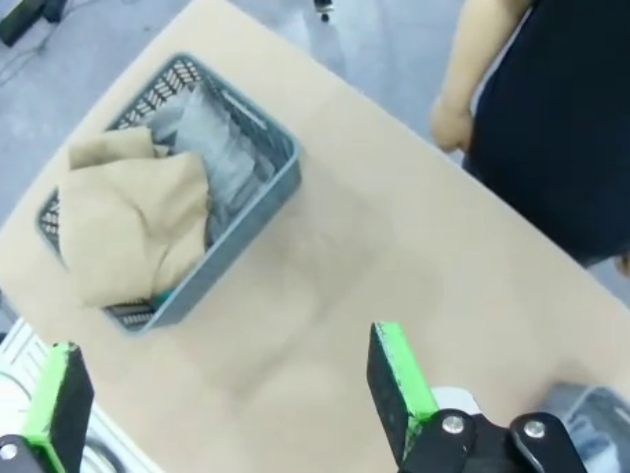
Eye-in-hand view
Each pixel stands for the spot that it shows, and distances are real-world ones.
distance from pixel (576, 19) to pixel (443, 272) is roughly 36.8 cm
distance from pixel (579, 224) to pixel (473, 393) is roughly 28.4 cm
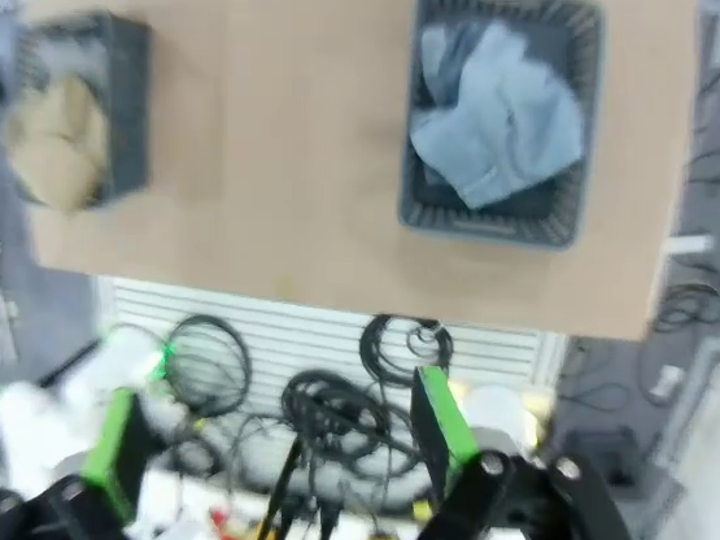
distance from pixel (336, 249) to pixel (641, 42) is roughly 57.4 cm
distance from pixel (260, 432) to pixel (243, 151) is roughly 69.7 cm
